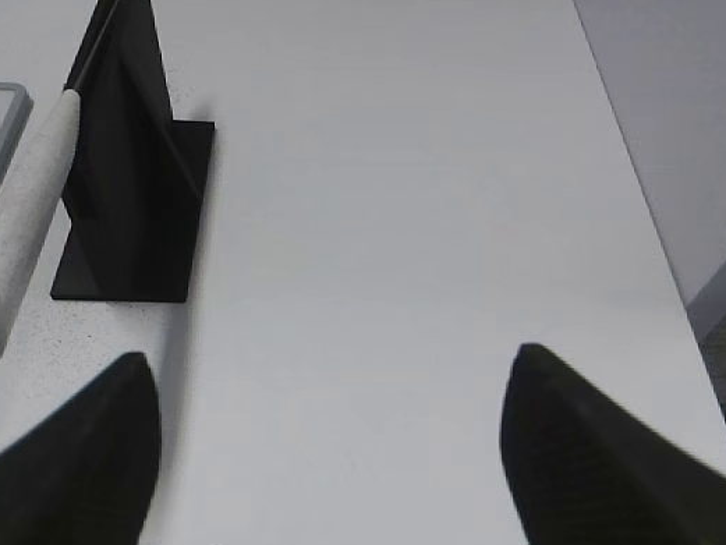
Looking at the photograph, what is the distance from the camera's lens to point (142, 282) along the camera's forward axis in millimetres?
402

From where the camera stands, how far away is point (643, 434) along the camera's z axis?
0.296 ft

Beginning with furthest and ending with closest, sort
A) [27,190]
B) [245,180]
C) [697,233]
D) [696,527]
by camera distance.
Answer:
[245,180] > [697,233] > [27,190] > [696,527]

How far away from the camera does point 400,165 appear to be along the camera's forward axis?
1.576 ft

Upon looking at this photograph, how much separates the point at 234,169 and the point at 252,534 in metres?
0.244

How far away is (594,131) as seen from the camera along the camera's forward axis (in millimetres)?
514

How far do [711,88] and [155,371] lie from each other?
357 mm

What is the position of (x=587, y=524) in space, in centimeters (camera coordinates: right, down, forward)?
(2.9, 3.2, 8.9)

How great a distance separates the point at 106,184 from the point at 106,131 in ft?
0.086

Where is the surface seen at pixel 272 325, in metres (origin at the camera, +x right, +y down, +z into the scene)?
(-0.053, 0.031, 0.396)

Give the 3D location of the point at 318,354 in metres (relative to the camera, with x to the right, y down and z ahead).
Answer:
(-0.025, 0.047, 0.387)

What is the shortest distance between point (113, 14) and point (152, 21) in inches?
2.56

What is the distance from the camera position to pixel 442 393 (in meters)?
0.378

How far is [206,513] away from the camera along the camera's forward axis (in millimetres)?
331

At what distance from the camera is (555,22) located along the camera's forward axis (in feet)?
1.950

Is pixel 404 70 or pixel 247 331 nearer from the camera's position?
pixel 247 331

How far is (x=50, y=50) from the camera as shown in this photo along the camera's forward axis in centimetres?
52.6

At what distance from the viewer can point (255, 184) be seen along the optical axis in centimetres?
46.1

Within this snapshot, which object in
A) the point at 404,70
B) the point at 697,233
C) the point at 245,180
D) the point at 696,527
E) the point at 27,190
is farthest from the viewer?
the point at 404,70

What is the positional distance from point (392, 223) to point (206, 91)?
0.606 feet

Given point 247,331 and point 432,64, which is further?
point 432,64

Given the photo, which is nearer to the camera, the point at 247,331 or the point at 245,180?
the point at 247,331

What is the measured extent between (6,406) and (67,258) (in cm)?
9.5
